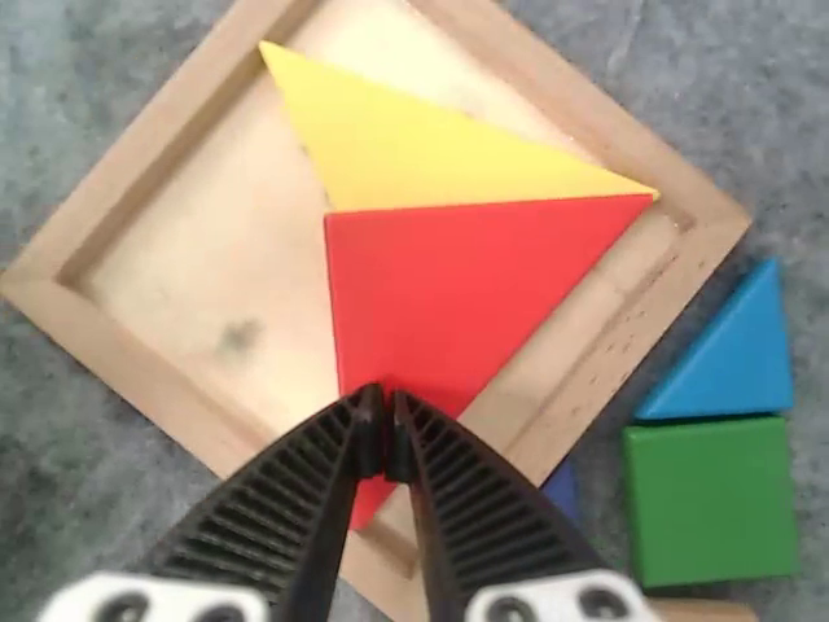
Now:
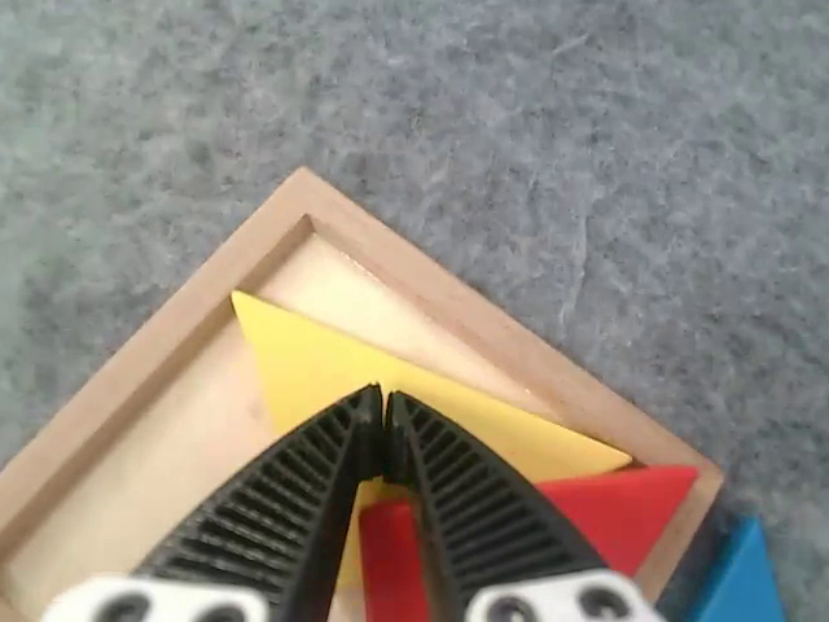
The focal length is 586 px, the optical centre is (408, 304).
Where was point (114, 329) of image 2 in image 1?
[161, 65]
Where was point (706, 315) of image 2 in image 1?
[759, 68]
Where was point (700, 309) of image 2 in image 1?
[753, 61]
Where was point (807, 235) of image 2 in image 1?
out of view
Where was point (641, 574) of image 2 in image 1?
[662, 300]
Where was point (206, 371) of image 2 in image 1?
[256, 109]
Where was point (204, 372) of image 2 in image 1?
[253, 110]
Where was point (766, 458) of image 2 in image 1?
[792, 208]
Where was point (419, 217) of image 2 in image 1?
out of view
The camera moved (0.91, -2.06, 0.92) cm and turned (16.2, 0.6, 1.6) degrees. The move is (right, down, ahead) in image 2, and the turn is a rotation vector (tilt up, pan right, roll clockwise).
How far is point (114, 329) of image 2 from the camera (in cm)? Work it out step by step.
In image 1: (161, 65)
Lens distortion: small
Without the rotation = (161, 65) rotated by (-16.2, -0.6, -1.6) degrees = (167, 248)
Disparity in y = 248 - 329 = -81 px
Pixels from centre = 248 - 304 = -56 px
Depth = (focal length * move down - pixels from centre * move ahead) / disparity = (586 * (-2.06) - (-56) * 0.92) / (-81) = (-1207.16 - (-51.52)) / (-81) = -1155.64 / (-81) = 14.3 cm
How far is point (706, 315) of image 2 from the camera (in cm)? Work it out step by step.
In image 1: (759, 68)
Lens distortion: small
Without the rotation = (759, 68) rotated by (-16.2, -0.6, -1.6) degrees = (723, 237)
Disparity in y = 237 - 315 = -78 px
Pixels from centre = 237 - 304 = -67 px
Depth = (focal length * move down - pixels from centre * move ahead) / disparity = (586 * (-2.06) - (-67) * 0.92) / (-78) = (-1207.16 - (-61.64)) / (-78) = -1145.52 / (-78) = 14.7 cm
